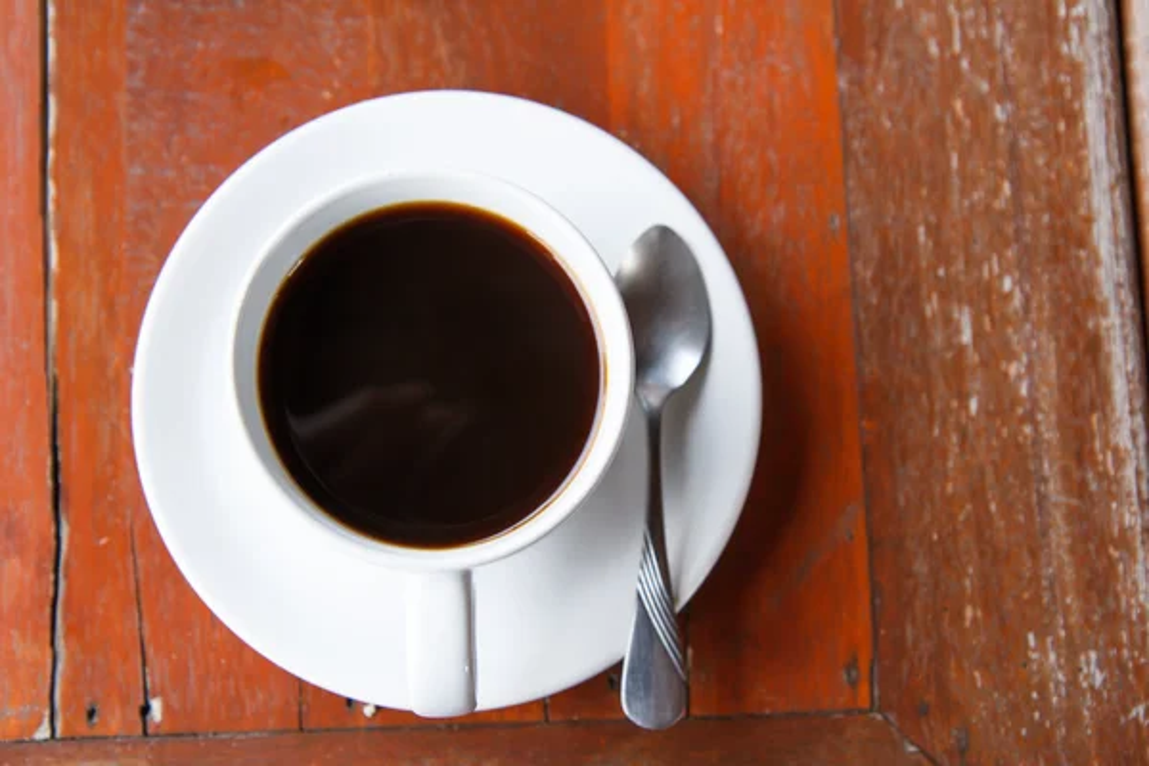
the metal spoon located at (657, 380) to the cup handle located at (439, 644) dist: 85 mm
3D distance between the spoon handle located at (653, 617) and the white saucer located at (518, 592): 33 mm
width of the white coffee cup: 85 mm
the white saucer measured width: 150 mm
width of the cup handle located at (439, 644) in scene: 14 mm
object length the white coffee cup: 120 mm
